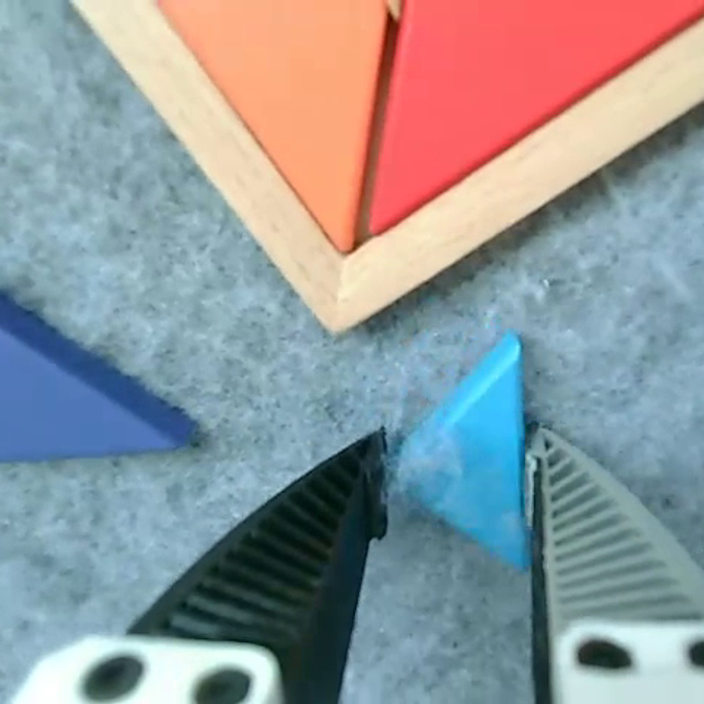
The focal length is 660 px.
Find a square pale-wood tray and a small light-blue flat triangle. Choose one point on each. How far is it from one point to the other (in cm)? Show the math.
Square pale-wood tray: at (446, 220), depth ≈ 9.8 cm
Small light-blue flat triangle: at (468, 470), depth ≈ 11.2 cm
Gap in the image plane ≈ 4.0 cm
Depth gap = 11.2 - 9.8 = 1.4 cm
Total distance = √(gap in the image plane² + depth gap²) = √(4.0² + 1.4²) = 4.2 cm
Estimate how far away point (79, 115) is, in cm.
10.3
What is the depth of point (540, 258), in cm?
10.8
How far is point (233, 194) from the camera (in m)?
0.10
